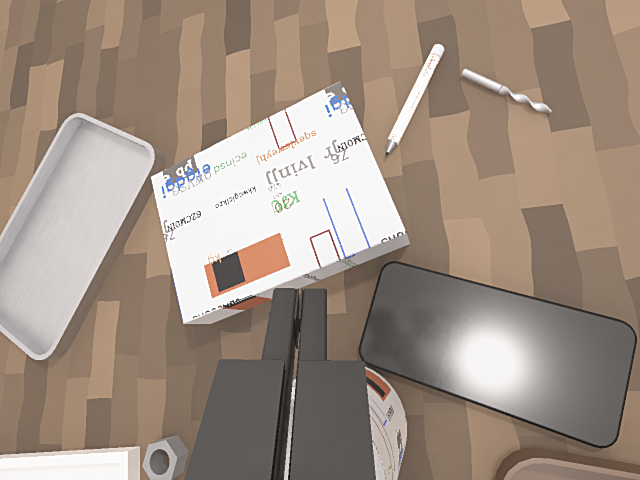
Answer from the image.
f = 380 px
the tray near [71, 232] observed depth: 35.0 cm.
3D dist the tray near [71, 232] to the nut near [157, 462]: 21.4 cm.
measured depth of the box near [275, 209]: 25.8 cm.
